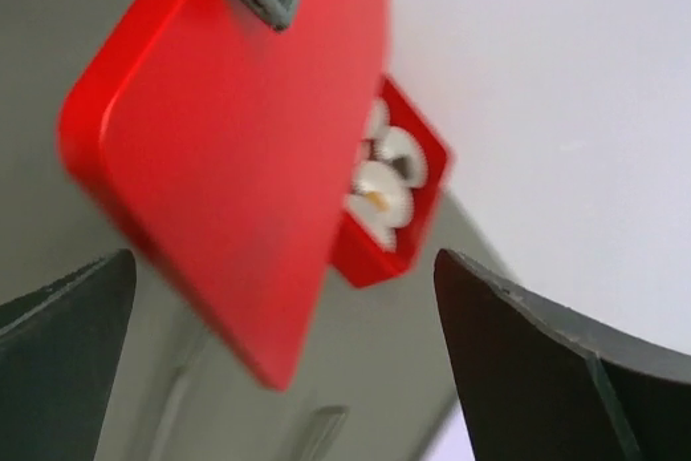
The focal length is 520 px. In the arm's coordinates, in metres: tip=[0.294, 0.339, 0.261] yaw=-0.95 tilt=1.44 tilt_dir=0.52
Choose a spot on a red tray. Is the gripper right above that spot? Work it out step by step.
Red tray: pixel (210, 128)
Where the gripper would land: (231, 285)
Offset right in the picture ≈ -0.033 m
Offset up in the picture ≈ 0.026 m
Picture right, in the arm's axes = (cos(yaw), sin(yaw)) = (cos(-0.95), sin(-0.95)) = (0.582, -0.813)
Picture up, in the arm's axes = (-sin(yaw), cos(yaw)) = (0.813, 0.582)
Move = offset right * picture right + offset up * picture up = -0.033 * (0.582, -0.813) + 0.026 * (0.813, 0.582) = (0.002, 0.042) m
Target = tip + move = (0.294, 0.339) + (0.002, 0.042) = (0.296, 0.381) m
Length of the move = sqrt(0.002^2 + 0.042^2) = 0.042 m
Lined up (within 0.02 m)? 0.042 >= 0.02, so no
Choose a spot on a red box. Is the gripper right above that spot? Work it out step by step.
Red box: pixel (360, 258)
Where the gripper would land: (231, 285)
Offset right in the picture ≈ 0.247 m
Offset up in the picture ≈ 0.134 m
Picture right, in the arm's axes = (cos(yaw), sin(yaw)) = (cos(-0.95), sin(-0.95)) = (0.582, -0.813)
Picture up, in the arm's axes = (-sin(yaw), cos(yaw)) = (0.813, 0.582)
Move = offset right * picture right + offset up * picture up = 0.247 * (0.582, -0.813) + 0.134 * (0.813, 0.582) = (0.253, -0.123) m
Target = tip + move = (0.294, 0.339) + (0.253, -0.123) = (0.547, 0.216) m
Length of the move = sqrt(0.253^2 + (-0.123)^2) = 0.281 m
Lined up (within 0.02 m)? 0.281 >= 0.02, so no
